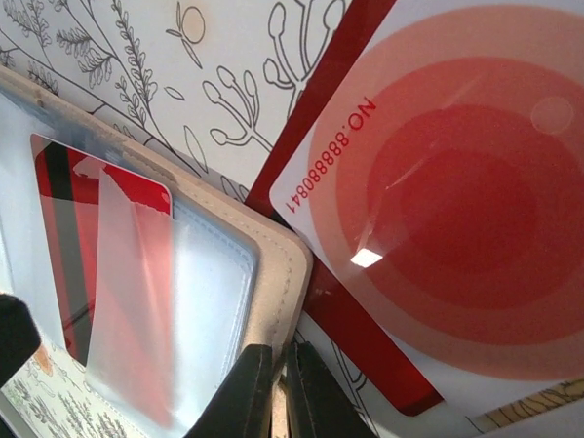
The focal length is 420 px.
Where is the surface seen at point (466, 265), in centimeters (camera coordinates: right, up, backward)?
(2.6, -0.7, -6.4)

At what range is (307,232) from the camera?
0.081m

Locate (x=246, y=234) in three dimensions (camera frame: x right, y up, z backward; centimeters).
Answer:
(-1.0, -0.3, -8.8)

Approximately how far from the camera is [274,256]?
0.085 metres

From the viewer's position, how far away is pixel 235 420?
60mm

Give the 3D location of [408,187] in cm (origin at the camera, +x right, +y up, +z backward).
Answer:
(1.8, 0.5, -6.6)

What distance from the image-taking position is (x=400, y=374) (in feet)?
0.260

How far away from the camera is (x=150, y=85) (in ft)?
0.316

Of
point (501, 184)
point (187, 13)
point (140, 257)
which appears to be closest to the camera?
point (501, 184)

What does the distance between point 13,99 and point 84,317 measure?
78 mm

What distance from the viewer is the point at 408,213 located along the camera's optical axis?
0.221 feet

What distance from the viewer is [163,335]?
12.1 centimetres

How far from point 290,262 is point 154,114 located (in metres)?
0.049

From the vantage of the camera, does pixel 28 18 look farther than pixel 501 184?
Yes

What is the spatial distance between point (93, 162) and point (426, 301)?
88 millimetres

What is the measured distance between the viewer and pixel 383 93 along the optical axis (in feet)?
0.208

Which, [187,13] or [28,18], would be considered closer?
[187,13]

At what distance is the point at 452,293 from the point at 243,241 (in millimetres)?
42

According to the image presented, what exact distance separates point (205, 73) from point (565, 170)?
0.214 feet

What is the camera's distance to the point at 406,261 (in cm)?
7.0

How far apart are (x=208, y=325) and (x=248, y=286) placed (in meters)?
0.023

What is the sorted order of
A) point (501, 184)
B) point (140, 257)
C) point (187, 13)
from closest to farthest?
point (501, 184)
point (187, 13)
point (140, 257)
